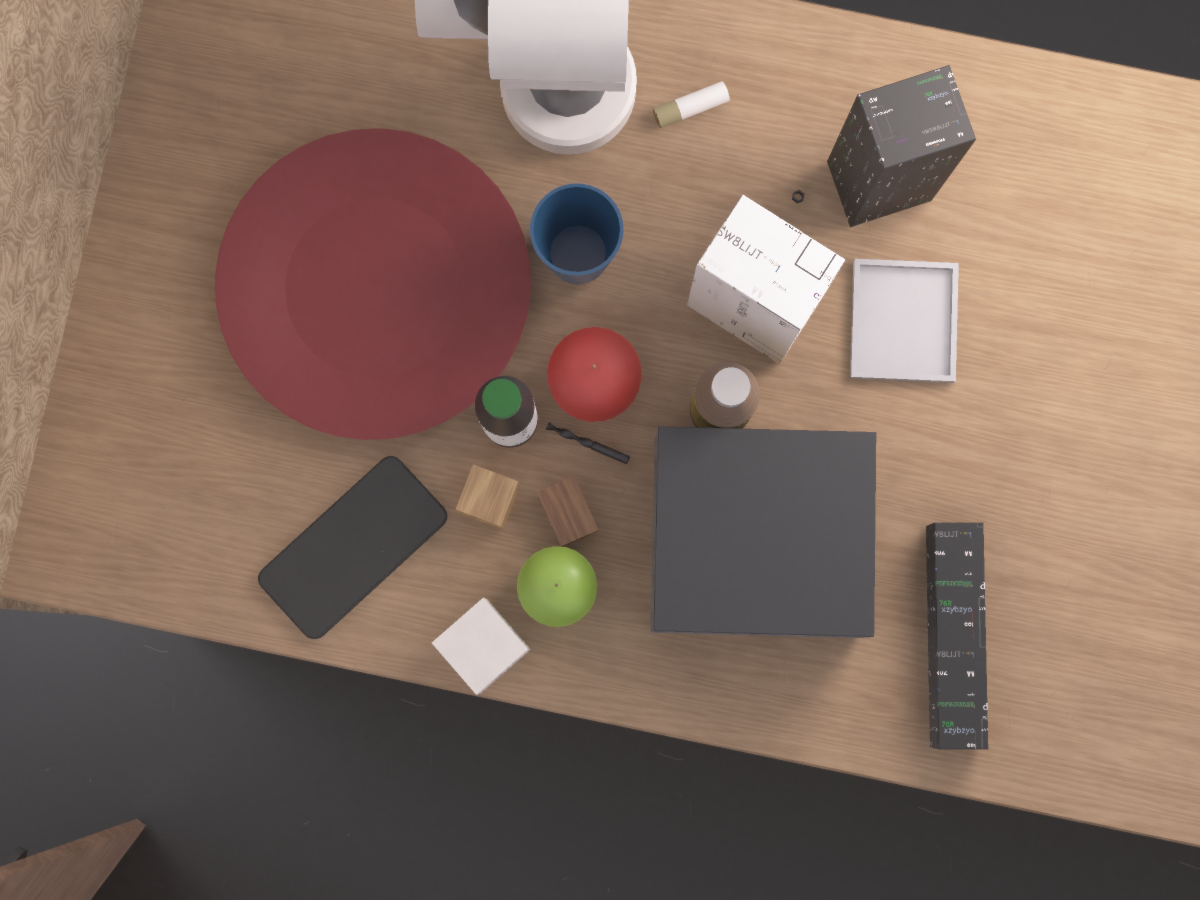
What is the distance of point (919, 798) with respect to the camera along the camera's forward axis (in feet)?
7.64

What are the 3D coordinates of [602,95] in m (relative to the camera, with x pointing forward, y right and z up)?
(1.612, 0.002, 0.302)

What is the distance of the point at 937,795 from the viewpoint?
232.8 cm

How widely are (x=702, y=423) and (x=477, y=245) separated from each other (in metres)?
0.25

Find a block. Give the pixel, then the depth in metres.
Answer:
[567,511], 1.588 metres

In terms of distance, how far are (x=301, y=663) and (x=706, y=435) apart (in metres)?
0.98

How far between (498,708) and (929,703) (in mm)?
856

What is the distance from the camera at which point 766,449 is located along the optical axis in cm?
152.1

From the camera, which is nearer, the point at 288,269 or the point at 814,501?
the point at 814,501

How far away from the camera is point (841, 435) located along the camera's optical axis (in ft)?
5.00

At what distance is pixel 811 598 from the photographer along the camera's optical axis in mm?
1509

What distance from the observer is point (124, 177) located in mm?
1644

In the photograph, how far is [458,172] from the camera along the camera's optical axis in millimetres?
1625

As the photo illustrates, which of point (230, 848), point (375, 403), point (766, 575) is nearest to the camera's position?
point (766, 575)

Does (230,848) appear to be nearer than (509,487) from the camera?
No

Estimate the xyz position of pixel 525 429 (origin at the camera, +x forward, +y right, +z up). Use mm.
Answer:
(1541, -61, 17)

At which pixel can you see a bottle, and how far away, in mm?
(506, 411), 1479 mm

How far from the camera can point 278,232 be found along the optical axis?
1.63 m

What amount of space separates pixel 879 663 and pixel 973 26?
3.714 feet
